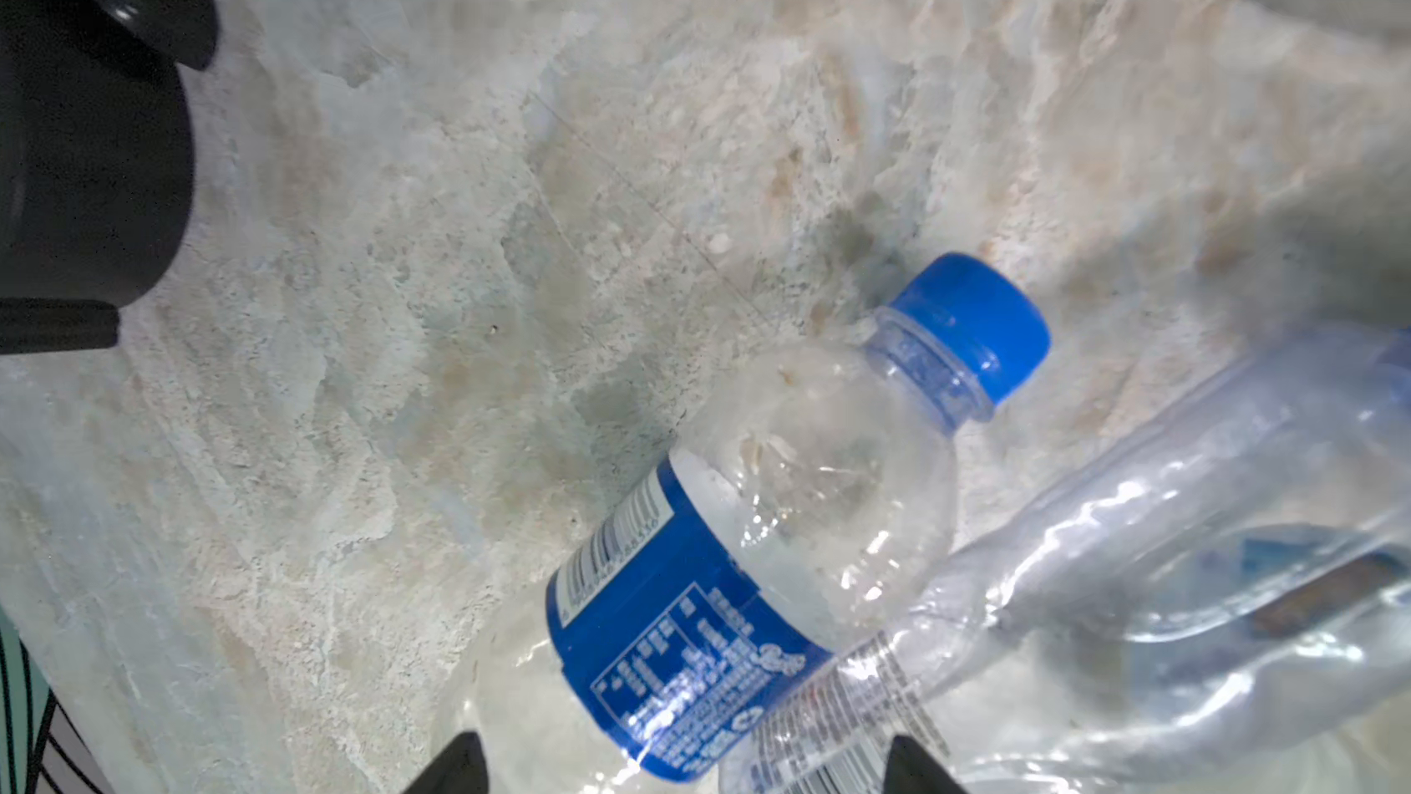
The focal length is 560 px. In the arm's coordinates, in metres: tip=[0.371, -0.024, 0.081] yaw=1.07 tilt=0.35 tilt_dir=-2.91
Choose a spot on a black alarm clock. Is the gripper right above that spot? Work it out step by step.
Black alarm clock: at (51, 20)
Where the gripper would land: (695, 705)
Gap right in the picture ~ -0.169 m
Gap up in the picture ~ 0.136 m
Picture right, in the arm's axes = (cos(yaw), sin(yaw)) = (cos(1.07), sin(1.07)) = (0.480, 0.877)
Picture up, in the arm's axes = (-sin(yaw), cos(yaw)) = (-0.877, 0.480)
Move = gap right * picture right + gap up * picture up = -0.169 * (0.480, 0.877) + 0.136 * (-0.877, 0.480) = (-0.200, -0.083) m
Goal = tip + move = (0.371, -0.024) + (-0.200, -0.083) = (0.171, -0.107) m
Length of the move = sqrt((-0.200)**2 + (-0.083)**2) = 0.217 m
Lined up (within 0.02 m)? 0.217 >= 0.02, so no
